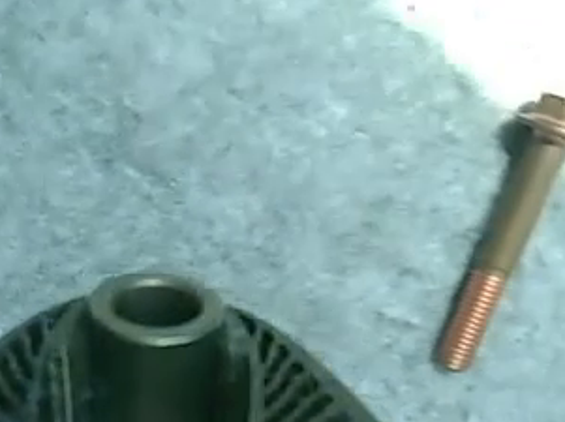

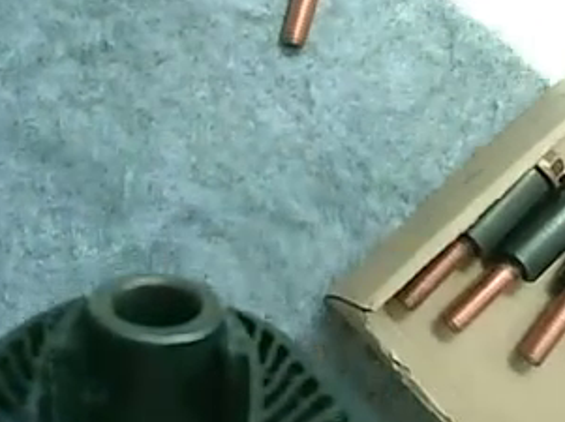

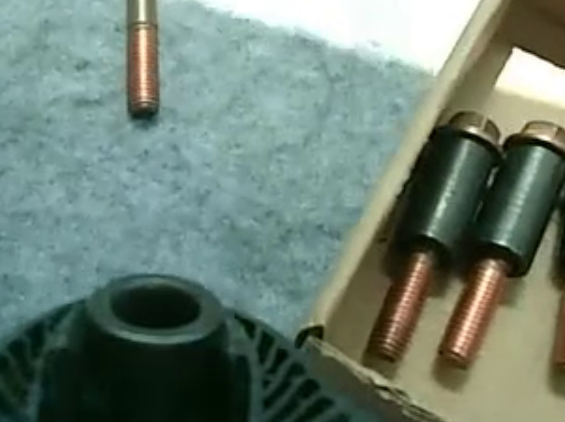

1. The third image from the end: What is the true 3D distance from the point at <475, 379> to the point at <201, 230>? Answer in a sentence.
The estimated distance from the point at <201, 230> to the point at <475, 379> is 8.3 cm.
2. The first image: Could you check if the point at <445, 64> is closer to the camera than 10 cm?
No.
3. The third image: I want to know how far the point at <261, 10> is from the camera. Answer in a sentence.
The point at <261, 10> appears at a camera distance of 27.8 cm.
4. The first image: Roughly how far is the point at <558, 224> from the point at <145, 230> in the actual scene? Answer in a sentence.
The distance separating the point at <558, 224> and the point at <145, 230> is roughly 10.7 cm.
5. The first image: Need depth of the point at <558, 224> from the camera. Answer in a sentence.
The range from the camera to the point at <558, 224> is 23.0 cm.
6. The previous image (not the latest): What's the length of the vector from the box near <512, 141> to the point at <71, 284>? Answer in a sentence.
Measured in 3D, the distance from the box near <512, 141> to the point at <71, 284> is 15.7 cm.
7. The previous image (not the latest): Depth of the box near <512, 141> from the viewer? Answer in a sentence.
The camera depth at the box near <512, 141> is 29.1 cm.
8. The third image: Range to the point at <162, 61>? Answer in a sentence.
The camera sees the point at <162, 61> at a depth of 26.5 cm.
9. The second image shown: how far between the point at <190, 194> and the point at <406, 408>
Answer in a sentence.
The real-world distance between the point at <190, 194> and the point at <406, 408> is approximately 10.7 cm.
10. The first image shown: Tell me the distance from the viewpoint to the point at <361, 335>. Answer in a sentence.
The distance from the camera to the point at <361, 335> is 22.9 cm.
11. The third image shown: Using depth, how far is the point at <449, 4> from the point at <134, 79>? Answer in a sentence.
The point at <134, 79> lies at a distance from the point at <449, 4> of about 11.0 cm.
